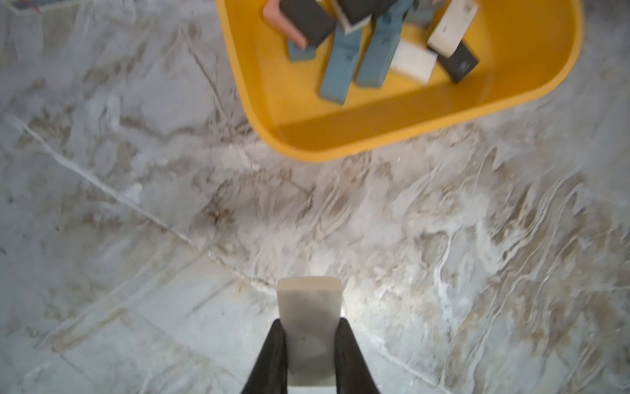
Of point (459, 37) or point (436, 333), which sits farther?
point (436, 333)

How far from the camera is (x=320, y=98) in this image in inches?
8.25

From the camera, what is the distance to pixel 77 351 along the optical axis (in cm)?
20.8

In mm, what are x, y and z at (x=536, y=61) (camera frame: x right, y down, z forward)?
(178, -107, 176)

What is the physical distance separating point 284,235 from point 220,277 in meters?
0.071

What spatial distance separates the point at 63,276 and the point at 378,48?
1.149 ft

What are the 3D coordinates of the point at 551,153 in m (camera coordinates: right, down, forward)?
(0.241, -0.049, 0.222)

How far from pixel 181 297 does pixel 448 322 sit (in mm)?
262

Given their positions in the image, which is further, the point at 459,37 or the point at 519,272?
the point at 519,272

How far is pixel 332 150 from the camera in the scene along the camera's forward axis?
149mm

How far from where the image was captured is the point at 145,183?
0.685ft

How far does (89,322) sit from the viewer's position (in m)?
0.208

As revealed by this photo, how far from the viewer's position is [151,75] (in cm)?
20.8

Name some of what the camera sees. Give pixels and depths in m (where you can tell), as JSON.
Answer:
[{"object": "white eraser", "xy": [309, 299], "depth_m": 0.086}, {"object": "storage box", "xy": [307, 150]}]

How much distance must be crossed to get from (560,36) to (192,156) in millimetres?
307

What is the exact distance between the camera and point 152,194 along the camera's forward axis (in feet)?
0.685

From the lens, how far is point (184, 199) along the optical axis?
21.0 centimetres
